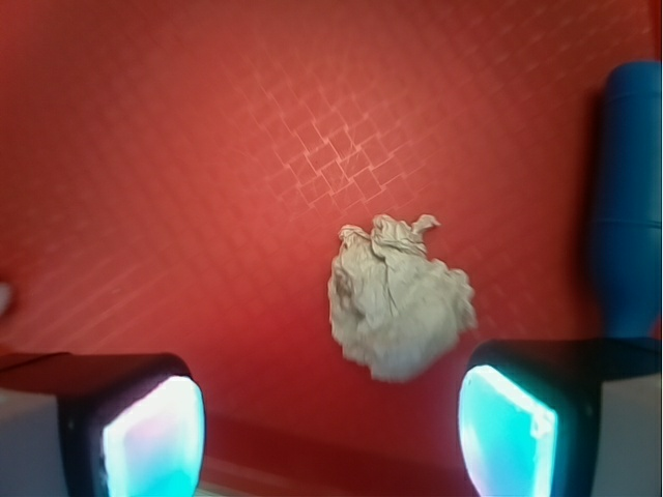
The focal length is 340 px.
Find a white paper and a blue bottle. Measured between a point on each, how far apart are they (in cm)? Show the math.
White paper: pixel (400, 298), depth ~ 10.2 cm
Blue bottle: pixel (626, 197), depth ~ 9.9 cm
Difference in the image plane ~ 8.0 cm
Depth difference = 10.2 - 9.9 = 0.3 cm
Total distance = sqrt(difference in the image plane**2 + depth difference**2) = sqrt(8.0**2 + 0.3**2) = 8.0 cm
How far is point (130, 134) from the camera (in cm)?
12.8
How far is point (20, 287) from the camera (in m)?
0.133
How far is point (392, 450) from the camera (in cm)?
12.8
